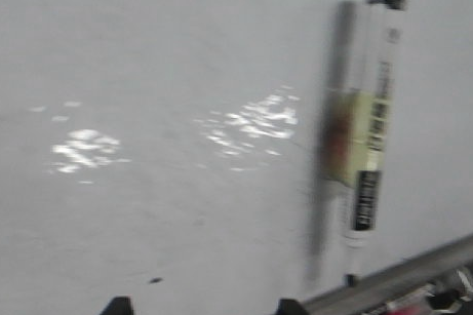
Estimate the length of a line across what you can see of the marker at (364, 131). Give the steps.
Real size ≈ 2.5 cm
Opposite edges: (331, 127), (385, 135)
Size in pixels = sqrt((385 - 331)^2 + (135 - 127)^2) = 55 px
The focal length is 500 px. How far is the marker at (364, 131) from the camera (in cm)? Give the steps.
Distance from the camera = focal length * real size / size in pixels = 500 * 2.5 / 55 = 22.7 cm
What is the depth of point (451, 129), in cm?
28.8
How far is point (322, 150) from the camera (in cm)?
24.5
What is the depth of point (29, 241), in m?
0.189
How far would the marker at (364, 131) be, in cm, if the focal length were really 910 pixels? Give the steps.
Distance from the camera = focal length * real size / size in pixels = 910 * 2.5 / 55 = 41.4 cm
